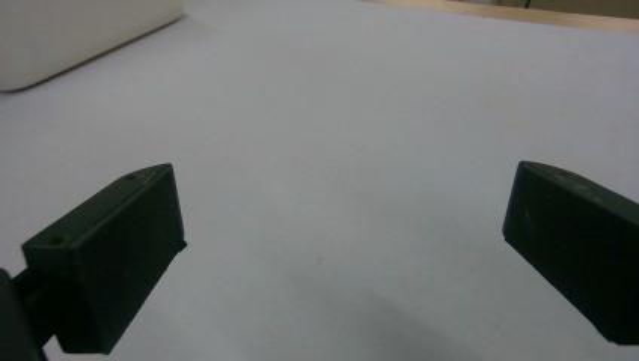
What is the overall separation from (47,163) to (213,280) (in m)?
0.177

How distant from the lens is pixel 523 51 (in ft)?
0.937

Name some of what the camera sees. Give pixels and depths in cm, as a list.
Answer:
- bin [77,36]: 33.5 cm

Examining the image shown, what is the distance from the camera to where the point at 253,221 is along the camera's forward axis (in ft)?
0.585

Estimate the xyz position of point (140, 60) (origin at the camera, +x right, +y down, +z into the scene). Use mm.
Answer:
(-192, -129, 351)

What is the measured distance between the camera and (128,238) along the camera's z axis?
68mm

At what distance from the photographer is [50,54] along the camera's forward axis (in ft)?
1.058

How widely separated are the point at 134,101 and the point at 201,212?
166 millimetres

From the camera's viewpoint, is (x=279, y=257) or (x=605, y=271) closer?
(x=605, y=271)

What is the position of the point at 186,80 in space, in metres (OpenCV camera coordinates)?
(-0.125, -0.094, 0.308)

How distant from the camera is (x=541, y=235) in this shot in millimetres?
78

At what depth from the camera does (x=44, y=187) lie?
216 mm

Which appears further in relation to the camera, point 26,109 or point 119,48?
point 119,48

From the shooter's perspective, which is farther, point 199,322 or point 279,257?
point 279,257

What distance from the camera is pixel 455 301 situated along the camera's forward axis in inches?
5.41

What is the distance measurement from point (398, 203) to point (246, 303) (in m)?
0.092

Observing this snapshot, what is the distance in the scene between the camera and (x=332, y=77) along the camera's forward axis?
28.5cm

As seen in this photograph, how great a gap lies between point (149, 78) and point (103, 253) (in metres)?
0.306
